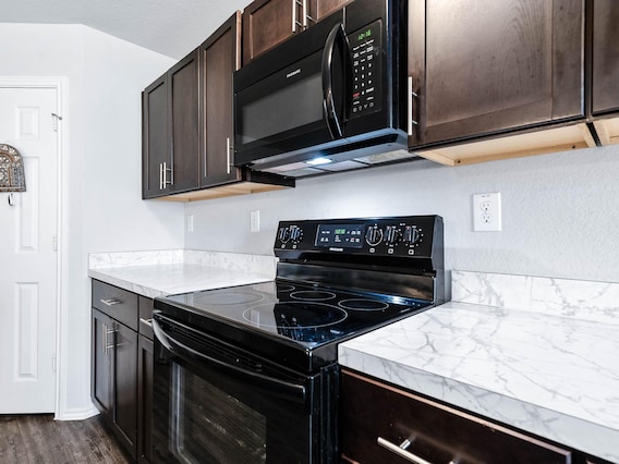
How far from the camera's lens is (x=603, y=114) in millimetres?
776

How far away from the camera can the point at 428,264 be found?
1.21 metres

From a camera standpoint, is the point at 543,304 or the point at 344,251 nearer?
the point at 543,304

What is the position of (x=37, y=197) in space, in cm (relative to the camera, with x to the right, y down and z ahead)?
(-169, -21, 223)

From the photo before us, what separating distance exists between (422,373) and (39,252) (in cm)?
244

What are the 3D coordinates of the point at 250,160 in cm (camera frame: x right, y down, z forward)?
(-24, -29, 149)

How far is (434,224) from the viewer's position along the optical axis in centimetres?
124

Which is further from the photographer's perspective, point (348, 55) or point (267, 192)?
point (267, 192)

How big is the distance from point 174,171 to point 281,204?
0.71 metres

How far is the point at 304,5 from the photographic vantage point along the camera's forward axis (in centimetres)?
130

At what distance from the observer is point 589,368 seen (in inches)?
27.2

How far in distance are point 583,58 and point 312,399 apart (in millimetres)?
904

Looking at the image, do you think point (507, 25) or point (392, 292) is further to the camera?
point (392, 292)

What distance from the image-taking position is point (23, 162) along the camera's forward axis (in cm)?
221

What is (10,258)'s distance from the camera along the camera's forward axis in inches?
87.1

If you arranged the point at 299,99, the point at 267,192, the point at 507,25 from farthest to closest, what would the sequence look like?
the point at 267,192 → the point at 299,99 → the point at 507,25

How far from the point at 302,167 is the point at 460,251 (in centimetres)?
70

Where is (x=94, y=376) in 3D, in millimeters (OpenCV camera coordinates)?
(-1289, 864, 2168)

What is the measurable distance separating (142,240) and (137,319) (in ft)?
3.42

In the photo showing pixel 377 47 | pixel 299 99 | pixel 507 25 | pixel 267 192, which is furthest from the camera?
pixel 267 192

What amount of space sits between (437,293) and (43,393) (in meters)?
2.45

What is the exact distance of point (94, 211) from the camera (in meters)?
2.31

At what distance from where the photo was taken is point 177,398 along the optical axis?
1252 millimetres
